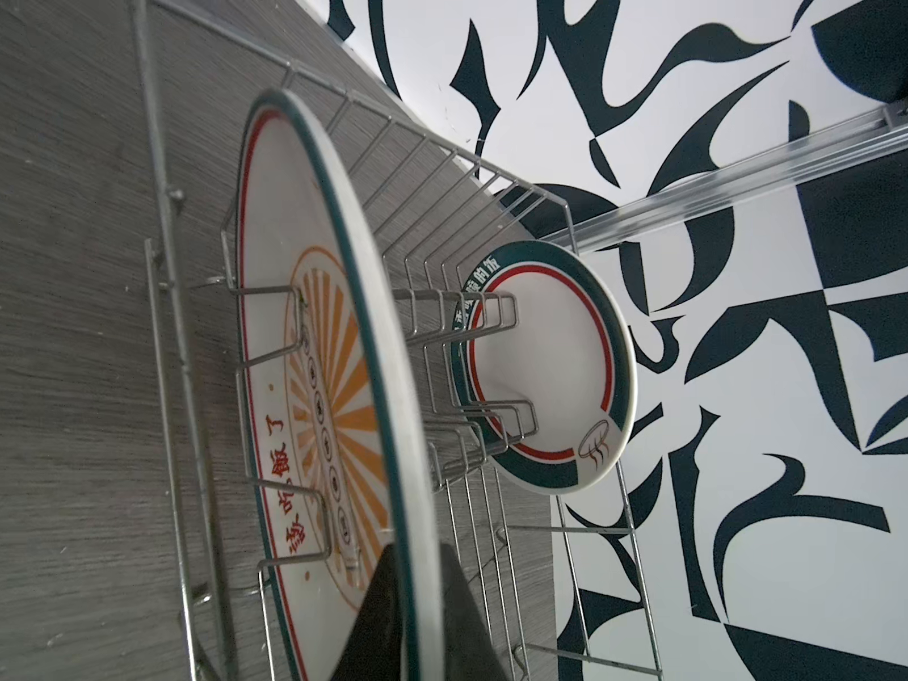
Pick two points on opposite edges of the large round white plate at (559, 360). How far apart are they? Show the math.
Real span ≈ 17.4 cm
Edge pixels: (485, 257), (605, 473)
Span in the image = sqrt((605 - 485)^2 + (473 - 257)^2) = 247 px
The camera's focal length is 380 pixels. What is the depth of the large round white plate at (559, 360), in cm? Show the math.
Distance from the camera = focal length * real span / span in the image = 380 * 17.4 / 247 = 26.8 cm
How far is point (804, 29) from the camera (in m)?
0.34
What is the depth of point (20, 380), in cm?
15.7
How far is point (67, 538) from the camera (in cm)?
16.0
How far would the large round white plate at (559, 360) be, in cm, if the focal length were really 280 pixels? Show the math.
Distance from the camera = focal length * real span / span in the image = 280 * 17.4 / 247 = 19.7 cm
